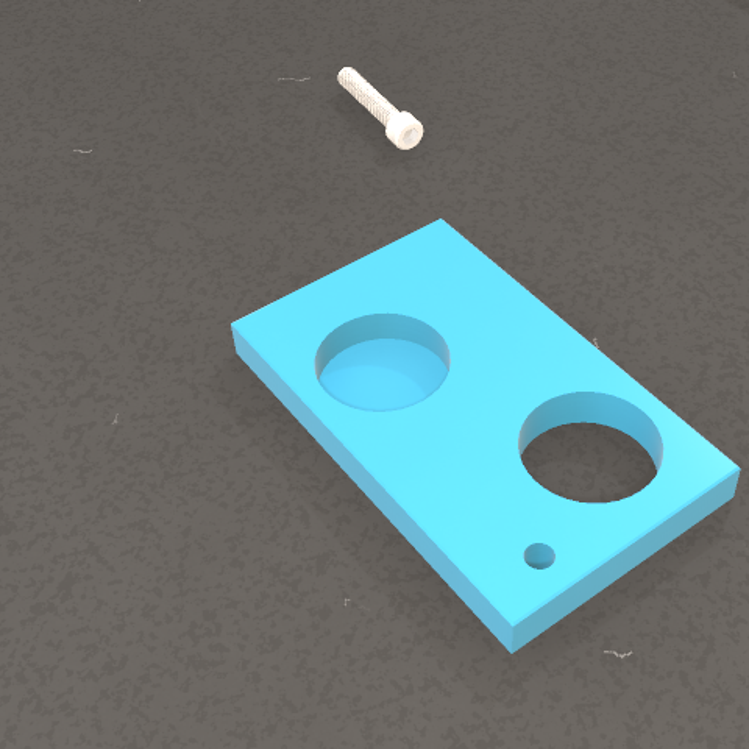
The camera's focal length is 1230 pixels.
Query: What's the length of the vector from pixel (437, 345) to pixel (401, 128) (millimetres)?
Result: 83
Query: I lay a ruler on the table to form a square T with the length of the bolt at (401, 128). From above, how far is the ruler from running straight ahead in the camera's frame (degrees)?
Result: 59
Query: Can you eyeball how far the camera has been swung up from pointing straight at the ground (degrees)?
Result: 43
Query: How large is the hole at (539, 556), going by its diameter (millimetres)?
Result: 6
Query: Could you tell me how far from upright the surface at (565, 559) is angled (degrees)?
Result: 90
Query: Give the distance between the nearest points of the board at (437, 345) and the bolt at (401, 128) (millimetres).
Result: 42
